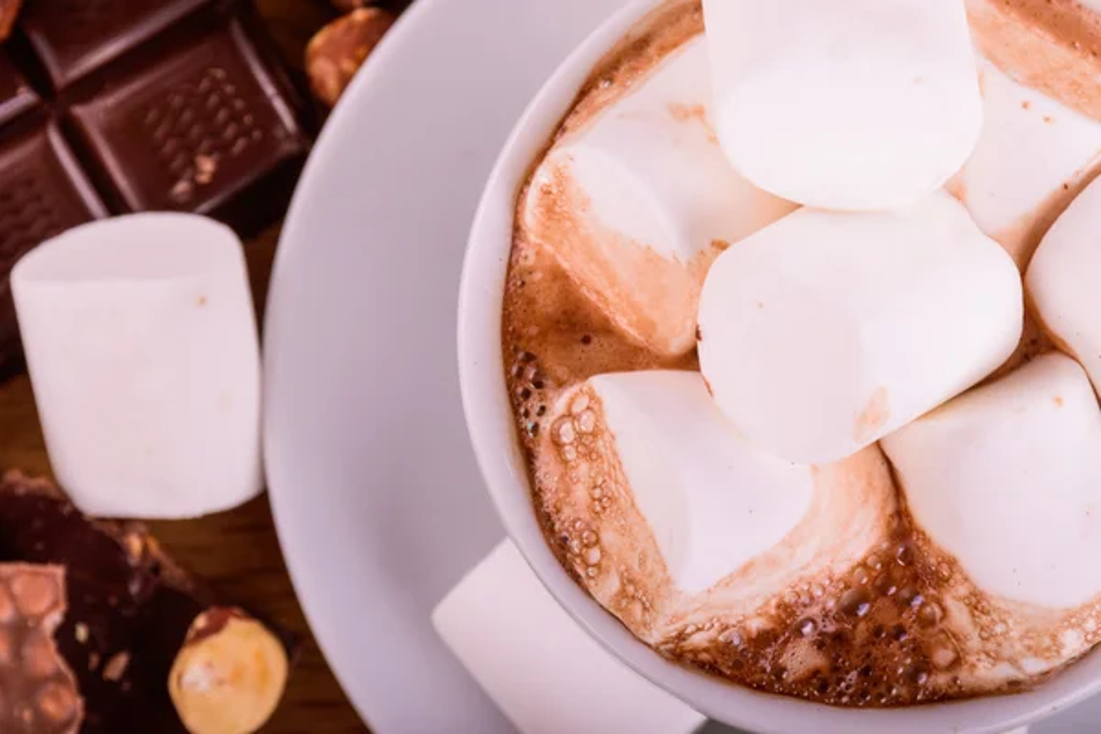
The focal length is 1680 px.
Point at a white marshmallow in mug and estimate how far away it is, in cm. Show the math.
Location: (648, 204)
Endpoints: (626, 333), (678, 50)
Size in the image = √((678 − 626)² + (333 − 50)²) = 288 px
Physical size ≈ 2.3 cm
Depth = focal length × physical size ÷ size in the image = 1680 × 2.3 ÷ 288 = 13.4 cm
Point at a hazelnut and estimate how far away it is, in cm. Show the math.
Location: (342, 48)
Endpoints: (309, 74), (393, 15)
Size in the image = √((393 − 309)² + (74 − 15)²) = 103 px
Physical size ≈ 1.1 cm
Depth = focal length × physical size ÷ size in the image = 1680 × 1.1 ÷ 103 = 17.9 cm
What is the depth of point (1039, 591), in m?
0.134
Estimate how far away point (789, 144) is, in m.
0.128
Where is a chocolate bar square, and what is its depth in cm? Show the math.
Location: (191, 127)
Endpoints: (90, 156), (285, 100)
Size in the image = √((285 − 90)² + (156 − 100)²) = 203 px
Physical size ≈ 2.2 cm
Depth = focal length × physical size ÷ size in the image = 1680 × 2.2 ÷ 203 = 18.2 cm
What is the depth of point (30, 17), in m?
0.182
